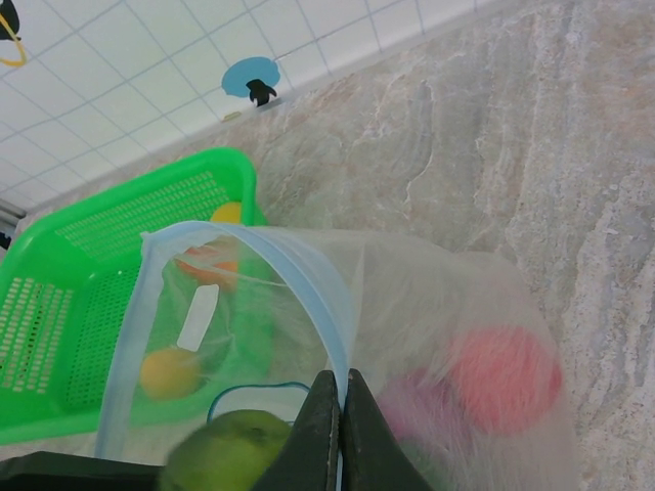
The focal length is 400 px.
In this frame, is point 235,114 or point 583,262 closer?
point 583,262

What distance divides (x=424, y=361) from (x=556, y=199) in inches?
7.19

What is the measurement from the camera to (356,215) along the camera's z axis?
0.429 meters

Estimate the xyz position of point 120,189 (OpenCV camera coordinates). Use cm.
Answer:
(-24.2, -6.5, 45.6)

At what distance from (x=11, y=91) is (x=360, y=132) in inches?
19.91

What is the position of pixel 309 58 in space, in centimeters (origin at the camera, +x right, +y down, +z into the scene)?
(-3.1, -26.5, 56.4)

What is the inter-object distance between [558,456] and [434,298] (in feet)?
0.471

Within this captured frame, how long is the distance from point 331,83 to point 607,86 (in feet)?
1.081

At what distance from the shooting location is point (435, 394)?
0.304 m

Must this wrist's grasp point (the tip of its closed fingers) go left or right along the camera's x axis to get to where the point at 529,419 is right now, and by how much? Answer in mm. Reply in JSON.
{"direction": "right", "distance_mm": 137}

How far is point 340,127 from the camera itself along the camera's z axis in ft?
1.638

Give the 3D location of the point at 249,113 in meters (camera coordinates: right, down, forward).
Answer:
(-0.128, -0.207, 0.620)

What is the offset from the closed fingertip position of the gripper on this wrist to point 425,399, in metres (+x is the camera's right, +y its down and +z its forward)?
(0.069, 0.082, 0.209)

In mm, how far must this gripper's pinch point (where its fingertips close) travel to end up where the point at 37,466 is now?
123

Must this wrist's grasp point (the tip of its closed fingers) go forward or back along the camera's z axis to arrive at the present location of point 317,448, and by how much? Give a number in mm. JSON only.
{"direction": "back", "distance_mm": 34}

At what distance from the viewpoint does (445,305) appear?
1.135ft

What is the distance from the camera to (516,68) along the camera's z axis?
1.407ft

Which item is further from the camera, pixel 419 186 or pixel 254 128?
pixel 254 128

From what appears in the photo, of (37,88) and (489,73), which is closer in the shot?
(489,73)

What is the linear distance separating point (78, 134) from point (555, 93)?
67.8 cm

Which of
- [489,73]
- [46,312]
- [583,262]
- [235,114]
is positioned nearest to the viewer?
[583,262]

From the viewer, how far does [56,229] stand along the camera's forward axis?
1.647 ft

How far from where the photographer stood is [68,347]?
51.1 cm

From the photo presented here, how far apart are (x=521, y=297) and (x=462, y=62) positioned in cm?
29.3

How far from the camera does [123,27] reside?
502 mm

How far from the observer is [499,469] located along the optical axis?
0.881 ft

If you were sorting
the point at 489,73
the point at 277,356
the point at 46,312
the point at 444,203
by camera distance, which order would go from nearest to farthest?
the point at 277,356, the point at 444,203, the point at 489,73, the point at 46,312
